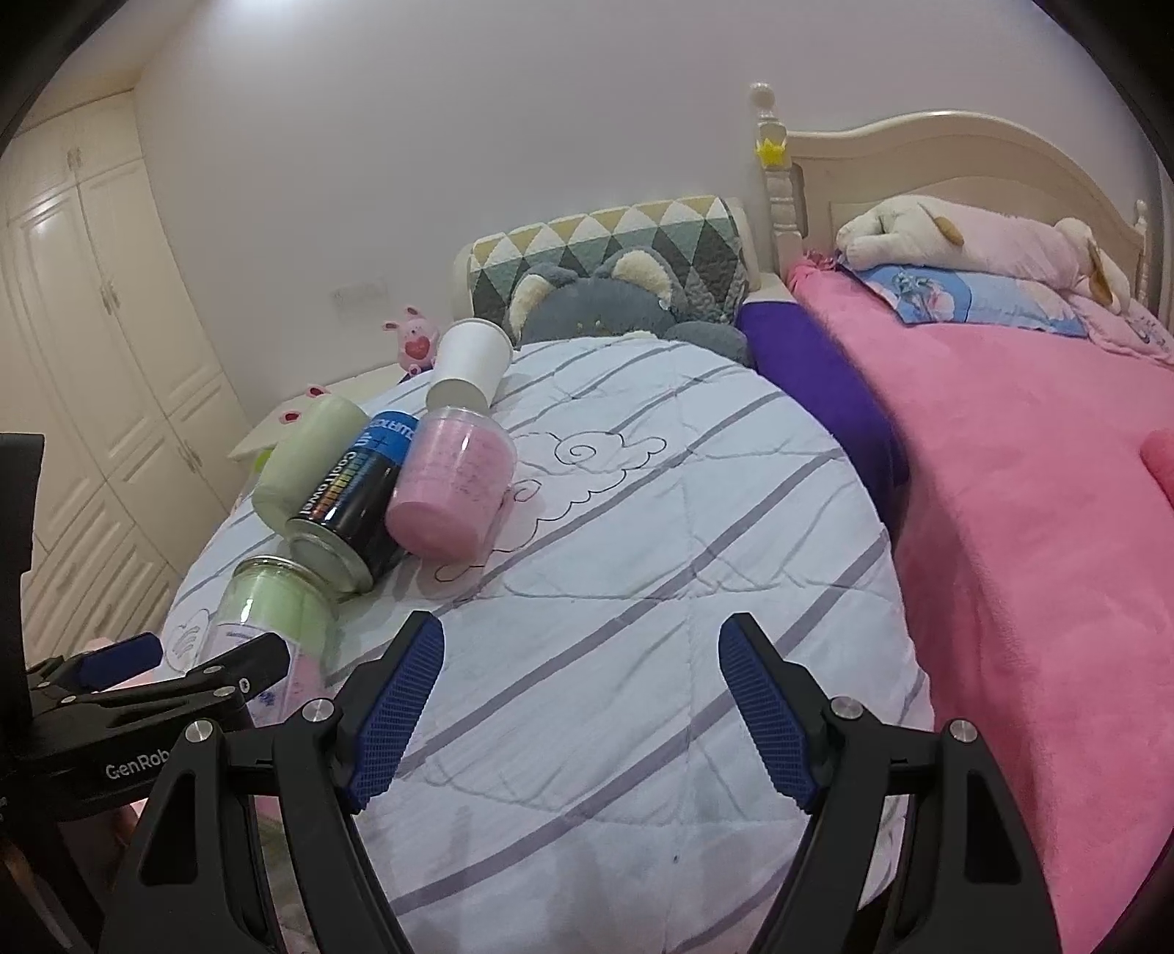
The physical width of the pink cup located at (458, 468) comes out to 6 centimeters.
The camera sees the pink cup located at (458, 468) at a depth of 23 centimeters.
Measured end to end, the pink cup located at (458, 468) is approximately 8 centimeters.
